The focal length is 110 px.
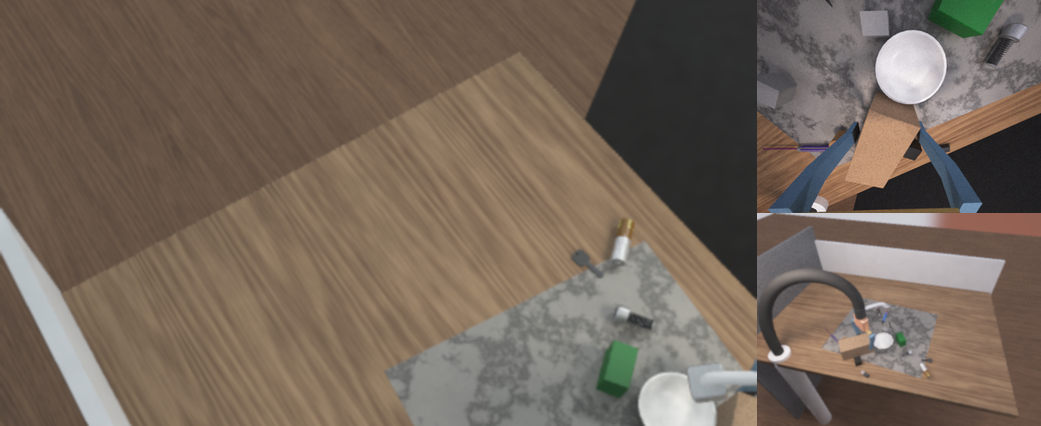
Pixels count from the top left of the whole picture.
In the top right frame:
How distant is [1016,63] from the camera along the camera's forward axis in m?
0.181

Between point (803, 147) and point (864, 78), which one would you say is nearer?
point (864, 78)

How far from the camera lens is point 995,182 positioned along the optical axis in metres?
0.404

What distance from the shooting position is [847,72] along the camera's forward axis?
17.9cm

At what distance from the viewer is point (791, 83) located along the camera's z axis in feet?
0.585

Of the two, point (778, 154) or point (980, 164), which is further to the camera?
point (980, 164)

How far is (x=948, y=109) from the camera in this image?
21.5cm

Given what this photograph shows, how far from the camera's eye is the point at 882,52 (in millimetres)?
149

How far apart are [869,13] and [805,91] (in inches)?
6.34

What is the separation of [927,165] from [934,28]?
0.617 m

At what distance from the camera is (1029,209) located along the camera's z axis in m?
0.323

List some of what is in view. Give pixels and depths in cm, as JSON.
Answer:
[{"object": "block", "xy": [875, 24], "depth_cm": 12.8}, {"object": "plug", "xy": [945, 147], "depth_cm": 24.6}, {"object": "cube", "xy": [913, 150], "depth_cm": 21.9}, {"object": "box", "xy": [882, 141], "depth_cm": 15.7}, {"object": "bolt", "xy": [1006, 42], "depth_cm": 15.1}, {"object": "screwdriver", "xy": [805, 148], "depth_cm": 23.5}]

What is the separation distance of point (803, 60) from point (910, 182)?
64.6 cm

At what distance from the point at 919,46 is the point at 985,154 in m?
0.556

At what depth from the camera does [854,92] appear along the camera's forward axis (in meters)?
0.194

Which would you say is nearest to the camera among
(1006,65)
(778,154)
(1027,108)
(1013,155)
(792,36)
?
(792,36)

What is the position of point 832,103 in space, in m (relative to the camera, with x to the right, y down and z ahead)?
(-0.119, -0.005, 0.202)

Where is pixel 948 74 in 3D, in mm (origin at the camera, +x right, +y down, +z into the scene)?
(80, -52, 186)
